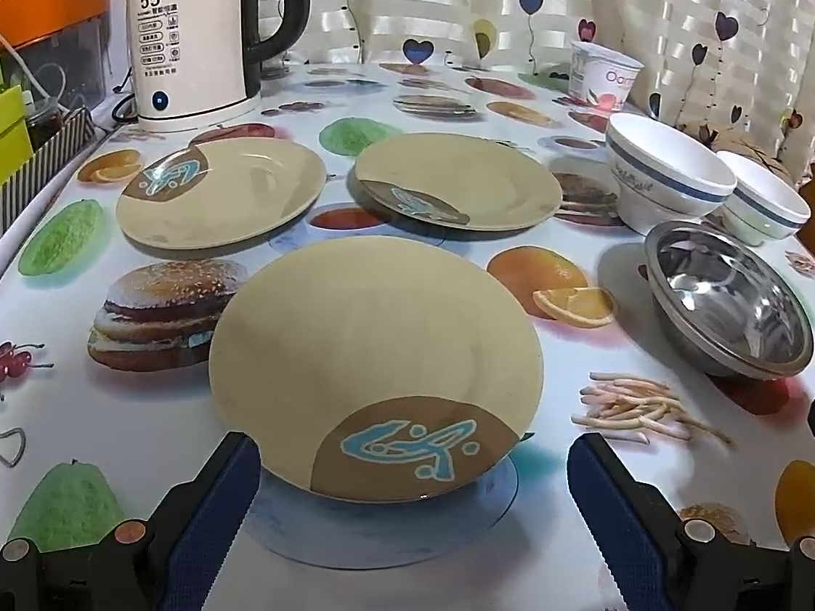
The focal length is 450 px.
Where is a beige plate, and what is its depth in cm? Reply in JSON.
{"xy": [382, 368], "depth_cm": 19.8}
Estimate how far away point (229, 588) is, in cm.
12.7
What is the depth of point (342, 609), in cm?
12.8
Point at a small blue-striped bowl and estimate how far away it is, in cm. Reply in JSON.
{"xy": [668, 178], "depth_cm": 24.8}
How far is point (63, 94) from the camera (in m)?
0.388
